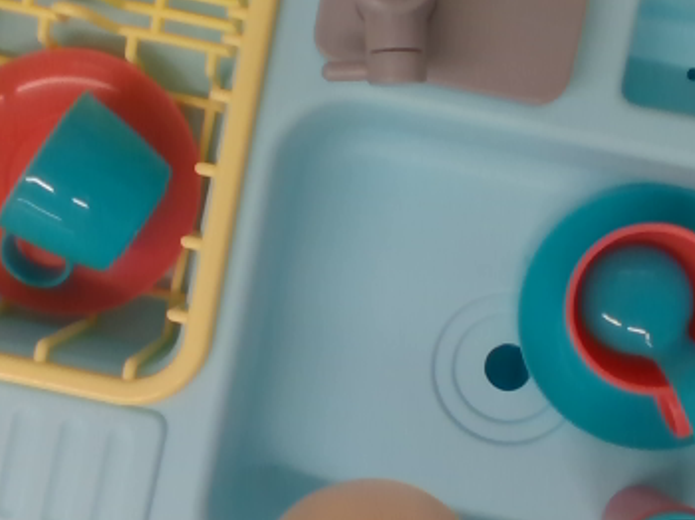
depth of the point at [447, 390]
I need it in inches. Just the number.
18.5
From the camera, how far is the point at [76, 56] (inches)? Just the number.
17.6
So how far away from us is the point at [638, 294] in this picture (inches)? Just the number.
16.9
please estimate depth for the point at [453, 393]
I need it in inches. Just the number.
18.5
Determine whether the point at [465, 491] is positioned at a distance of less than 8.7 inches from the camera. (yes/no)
no
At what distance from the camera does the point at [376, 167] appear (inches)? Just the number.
18.3
